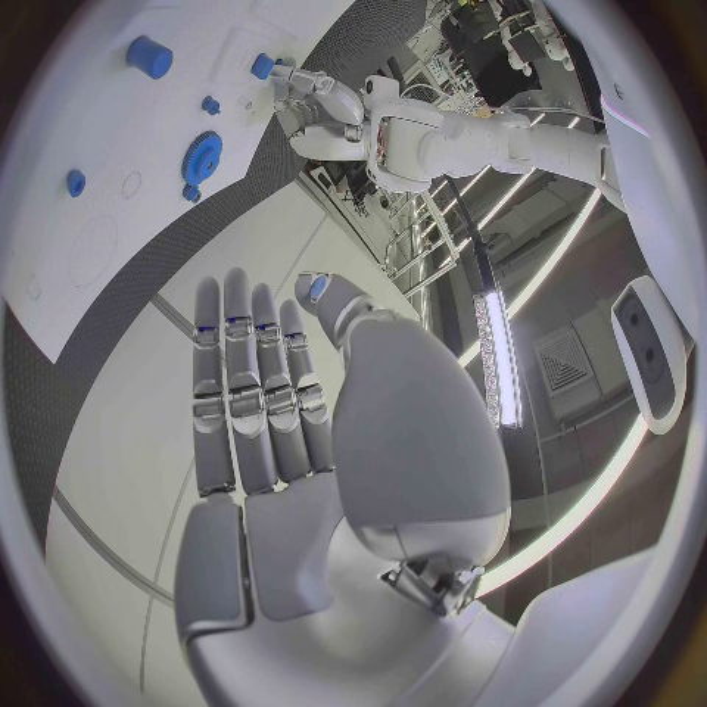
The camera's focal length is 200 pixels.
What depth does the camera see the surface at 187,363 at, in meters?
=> Roughly 0.928 m.
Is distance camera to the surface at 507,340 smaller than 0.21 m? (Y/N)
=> N.
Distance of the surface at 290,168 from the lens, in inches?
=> 20.1 in or so.
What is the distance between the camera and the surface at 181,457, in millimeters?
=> About 891 mm.
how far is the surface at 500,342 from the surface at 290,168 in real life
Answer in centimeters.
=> approx 77.7 cm
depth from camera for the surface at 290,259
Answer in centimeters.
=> The camera is 110.7 cm from the surface at 290,259.
